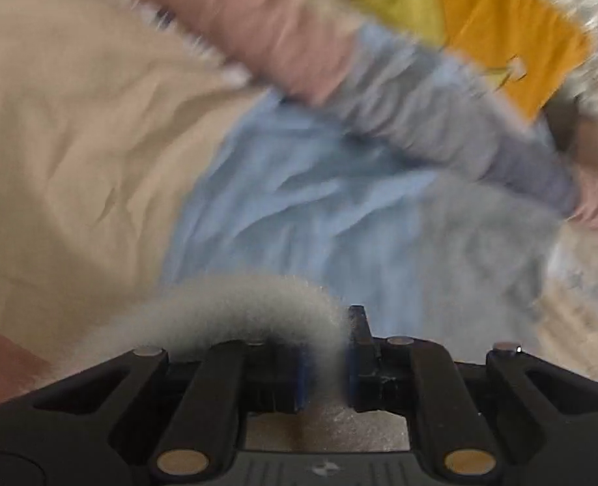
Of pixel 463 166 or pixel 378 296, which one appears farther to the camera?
pixel 463 166

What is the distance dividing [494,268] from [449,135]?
0.12m

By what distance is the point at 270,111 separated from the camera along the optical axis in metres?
0.32

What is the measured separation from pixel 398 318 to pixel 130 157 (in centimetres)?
18.7

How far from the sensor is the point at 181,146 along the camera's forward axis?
0.26 m

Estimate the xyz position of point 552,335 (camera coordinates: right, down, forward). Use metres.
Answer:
(0.237, 0.092, 0.411)

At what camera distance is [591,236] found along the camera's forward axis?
1.622ft

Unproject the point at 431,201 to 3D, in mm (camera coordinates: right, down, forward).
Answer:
(104, -32, 370)

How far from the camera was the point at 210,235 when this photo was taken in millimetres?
252

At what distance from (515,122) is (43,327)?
0.46 meters

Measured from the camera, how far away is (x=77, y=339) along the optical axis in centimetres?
18.0

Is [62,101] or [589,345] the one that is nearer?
[62,101]

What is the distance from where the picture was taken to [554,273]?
0.43m

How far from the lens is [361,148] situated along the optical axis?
356 millimetres

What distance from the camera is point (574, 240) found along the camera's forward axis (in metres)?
0.46

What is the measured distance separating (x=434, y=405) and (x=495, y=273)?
34.5 cm

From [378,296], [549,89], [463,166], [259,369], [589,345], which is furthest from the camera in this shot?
[549,89]

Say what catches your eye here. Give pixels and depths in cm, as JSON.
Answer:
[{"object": "patchwork bedspread", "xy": [4, 109], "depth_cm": 19.3}]
